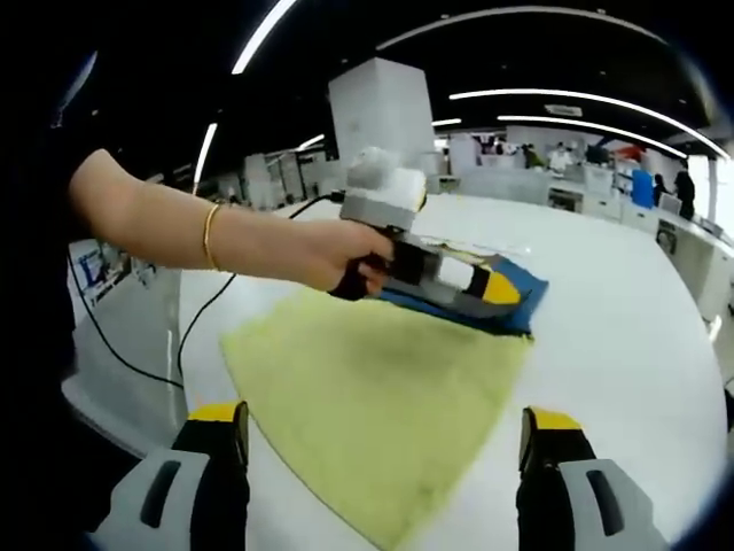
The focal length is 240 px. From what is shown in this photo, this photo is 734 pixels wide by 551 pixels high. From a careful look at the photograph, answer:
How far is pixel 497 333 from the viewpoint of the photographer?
0.810 feet

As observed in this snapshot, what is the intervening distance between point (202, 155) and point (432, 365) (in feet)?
17.529

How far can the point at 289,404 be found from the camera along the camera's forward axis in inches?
7.98

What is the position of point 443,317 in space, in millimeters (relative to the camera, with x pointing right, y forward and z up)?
(77, 288, -29)

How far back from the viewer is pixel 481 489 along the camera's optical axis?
114 mm

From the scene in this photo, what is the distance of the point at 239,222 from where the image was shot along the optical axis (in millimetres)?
161

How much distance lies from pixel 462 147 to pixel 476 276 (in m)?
2.575

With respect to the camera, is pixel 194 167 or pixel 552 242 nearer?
pixel 552 242

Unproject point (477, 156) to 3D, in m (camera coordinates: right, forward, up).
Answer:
(1.041, 2.139, 1.454)

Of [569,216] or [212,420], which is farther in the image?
[569,216]

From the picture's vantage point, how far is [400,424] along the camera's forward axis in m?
0.174

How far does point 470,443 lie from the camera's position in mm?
148

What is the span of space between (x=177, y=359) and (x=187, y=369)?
0.065 metres

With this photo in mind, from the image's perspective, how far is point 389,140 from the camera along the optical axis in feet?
8.375

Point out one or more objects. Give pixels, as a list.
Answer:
- black cable (188, 325)

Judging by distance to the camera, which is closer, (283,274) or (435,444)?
(435,444)

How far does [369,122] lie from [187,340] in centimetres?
322.0

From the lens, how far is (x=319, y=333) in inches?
11.60
